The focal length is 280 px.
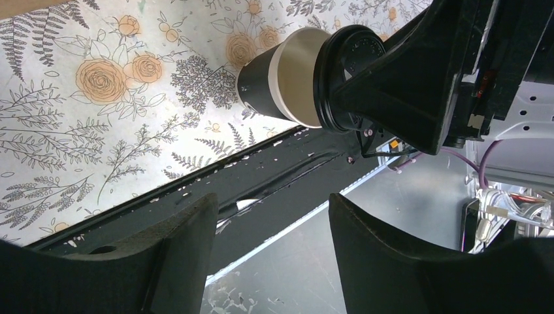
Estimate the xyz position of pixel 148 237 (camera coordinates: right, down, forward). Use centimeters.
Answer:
(-4.0, 2.4, 8.6)

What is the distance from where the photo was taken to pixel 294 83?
22.4 centimetres

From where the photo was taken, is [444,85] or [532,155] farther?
[532,155]

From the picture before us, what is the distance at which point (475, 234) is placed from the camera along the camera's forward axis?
750 mm

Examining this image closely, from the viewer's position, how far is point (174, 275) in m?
0.085

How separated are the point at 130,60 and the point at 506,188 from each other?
918mm

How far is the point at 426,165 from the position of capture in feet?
1.904

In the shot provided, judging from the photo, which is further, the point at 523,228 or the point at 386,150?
the point at 523,228

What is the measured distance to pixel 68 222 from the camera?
255 mm

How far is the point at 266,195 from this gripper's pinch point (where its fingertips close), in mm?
223

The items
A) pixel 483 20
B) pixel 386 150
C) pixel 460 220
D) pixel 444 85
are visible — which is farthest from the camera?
pixel 460 220

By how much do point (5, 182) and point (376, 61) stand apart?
11.74 inches

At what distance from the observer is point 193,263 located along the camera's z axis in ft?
0.342

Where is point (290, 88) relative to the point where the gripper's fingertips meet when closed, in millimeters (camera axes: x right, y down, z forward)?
(12, -76, 78)

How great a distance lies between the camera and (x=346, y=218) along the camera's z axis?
0.111 meters

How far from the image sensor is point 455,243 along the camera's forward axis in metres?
0.718

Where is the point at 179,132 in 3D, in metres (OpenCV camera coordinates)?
(-0.105, -0.029, 0.299)

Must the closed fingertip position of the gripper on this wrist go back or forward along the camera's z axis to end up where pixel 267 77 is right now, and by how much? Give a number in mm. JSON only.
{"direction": "forward", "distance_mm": 97}

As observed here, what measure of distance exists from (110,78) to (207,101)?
94 millimetres

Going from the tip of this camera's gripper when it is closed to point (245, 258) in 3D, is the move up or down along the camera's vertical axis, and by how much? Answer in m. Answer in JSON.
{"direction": "down", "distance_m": 0.110}

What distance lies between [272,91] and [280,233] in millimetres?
218

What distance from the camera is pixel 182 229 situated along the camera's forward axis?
0.305ft

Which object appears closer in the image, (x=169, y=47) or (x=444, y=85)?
(x=444, y=85)

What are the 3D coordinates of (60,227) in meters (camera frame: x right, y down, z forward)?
(-0.198, 0.061, 0.253)

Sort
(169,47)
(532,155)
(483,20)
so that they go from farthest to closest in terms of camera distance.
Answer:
1. (532,155)
2. (169,47)
3. (483,20)

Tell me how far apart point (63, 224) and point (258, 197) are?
204 mm
